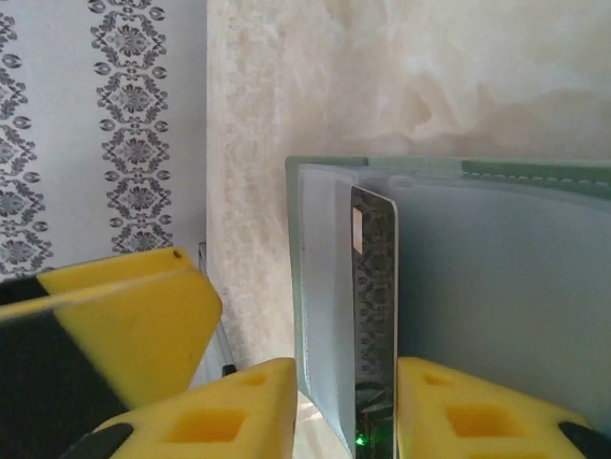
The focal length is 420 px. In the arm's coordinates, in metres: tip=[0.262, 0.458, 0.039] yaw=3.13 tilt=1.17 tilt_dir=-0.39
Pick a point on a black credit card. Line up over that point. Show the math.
Black credit card: at (375, 300)
Spot straight below the gripper: (385, 369)
Offset right in the picture ≈ -0.005 m
Offset up in the picture ≈ 0.015 m
Picture right, in the arm's axes = (cos(yaw), sin(yaw)) = (cos(3.13), sin(3.13)) = (-1.000, 0.012)
Picture up, in the arm's axes = (-sin(yaw), cos(yaw)) = (-0.012, -1.000)
Move = offset right · picture right + offset up · picture up = -0.005 · (-1.000, 0.012) + 0.015 · (-0.012, -1.000) = (0.005, -0.015) m
Goal = tip + move = (0.262, 0.458) + (0.005, -0.015) = (0.267, 0.443) m
Length of the move = √(0.005² + (-0.015)²) = 0.016 m
Already lined up (within 0.02 m)? 0.016 < 0.02, so yes
